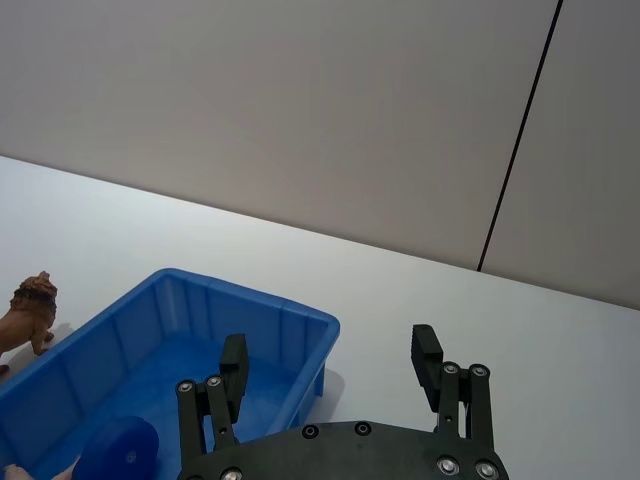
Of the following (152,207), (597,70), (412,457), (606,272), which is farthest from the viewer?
(152,207)

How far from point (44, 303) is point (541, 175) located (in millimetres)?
516

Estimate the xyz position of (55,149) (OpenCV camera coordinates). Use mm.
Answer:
(-488, -169, 723)

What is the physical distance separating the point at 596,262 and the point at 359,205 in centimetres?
29.2

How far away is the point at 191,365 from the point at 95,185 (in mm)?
480

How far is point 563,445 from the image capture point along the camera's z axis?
30.4 centimetres

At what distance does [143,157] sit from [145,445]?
1.683ft

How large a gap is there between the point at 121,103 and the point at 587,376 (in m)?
0.706

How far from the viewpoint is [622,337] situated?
41.4 centimetres

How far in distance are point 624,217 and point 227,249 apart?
46.8cm

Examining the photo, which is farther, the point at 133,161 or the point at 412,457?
the point at 133,161

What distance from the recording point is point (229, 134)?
570 millimetres

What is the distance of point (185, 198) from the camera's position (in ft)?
2.151

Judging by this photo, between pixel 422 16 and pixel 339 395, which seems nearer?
pixel 339 395

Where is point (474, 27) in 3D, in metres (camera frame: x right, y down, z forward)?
(0.161, -0.220, 0.403)

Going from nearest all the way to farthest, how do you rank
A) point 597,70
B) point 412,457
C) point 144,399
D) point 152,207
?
point 412,457 < point 144,399 < point 597,70 < point 152,207

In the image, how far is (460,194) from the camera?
1.590 feet

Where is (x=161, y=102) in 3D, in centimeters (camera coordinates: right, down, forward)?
(-23.6, -20.7, 58.8)

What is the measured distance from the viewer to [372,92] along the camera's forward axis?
47.0 cm

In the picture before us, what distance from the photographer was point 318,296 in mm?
451

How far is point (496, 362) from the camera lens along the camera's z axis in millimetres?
375

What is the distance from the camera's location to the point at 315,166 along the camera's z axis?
0.542 metres

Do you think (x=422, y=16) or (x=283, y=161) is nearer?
(x=422, y=16)
